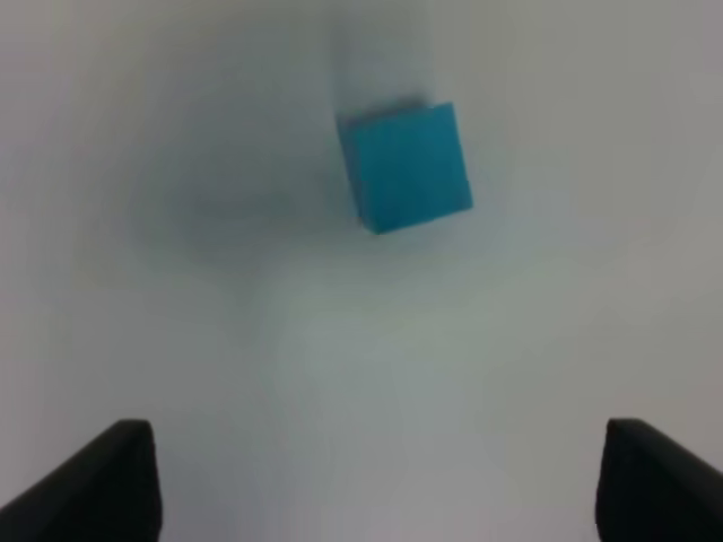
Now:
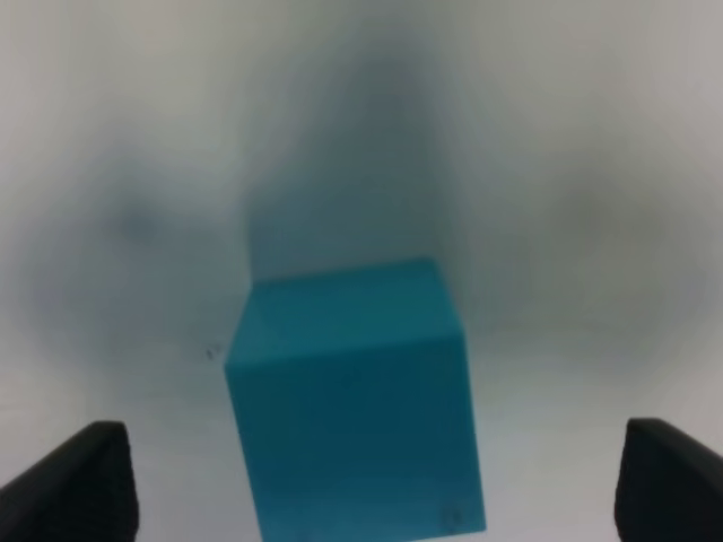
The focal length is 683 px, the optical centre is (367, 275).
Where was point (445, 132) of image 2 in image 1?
[402, 44]
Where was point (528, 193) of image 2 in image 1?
[446, 71]
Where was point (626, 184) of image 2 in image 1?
[491, 61]
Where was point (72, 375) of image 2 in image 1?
[224, 200]
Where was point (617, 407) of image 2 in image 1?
[510, 184]
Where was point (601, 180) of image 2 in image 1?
[479, 60]
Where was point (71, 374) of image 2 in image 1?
[224, 199]
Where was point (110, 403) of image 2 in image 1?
[245, 215]
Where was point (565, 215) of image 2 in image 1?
[466, 80]
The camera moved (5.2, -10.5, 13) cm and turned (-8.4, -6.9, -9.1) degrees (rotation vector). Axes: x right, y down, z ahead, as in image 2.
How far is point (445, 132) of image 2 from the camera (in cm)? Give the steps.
Same point in image 1: (402, 44)
Lens distortion: small
With the camera's turn undone = (402, 44) rotated by (8.4, 6.9, 9.1) degrees = (538, -63)
Disparity in y = -63 - 132 = -195 px
Pixels from centre = -63 - 275 = -338 px
Depth = (focal length * move down - pixels from centre * move ahead) / disparity = (683 * (-10.5) - (-338) * 13) / (-195) = (-7171.5 - (-4394)) / (-195) = -2777.5 / (-195) = 14.2 cm
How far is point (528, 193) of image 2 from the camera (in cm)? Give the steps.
Same point in image 1: (446, 71)
Lens distortion: small
With the camera's turn undone = (446, 71) rotated by (8.4, 6.9, 9.1) degrees = (580, -27)
Disparity in y = -27 - 193 = -220 px
Pixels from centre = -27 - 275 = -302 px
Depth = (focal length * move down - pixels from centre * move ahead) / disparity = (683 * (-10.5) - (-302) * 13) / (-220) = (-7171.5 - (-3926)) / (-220) = -3245.5 / (-220) = 14.8 cm
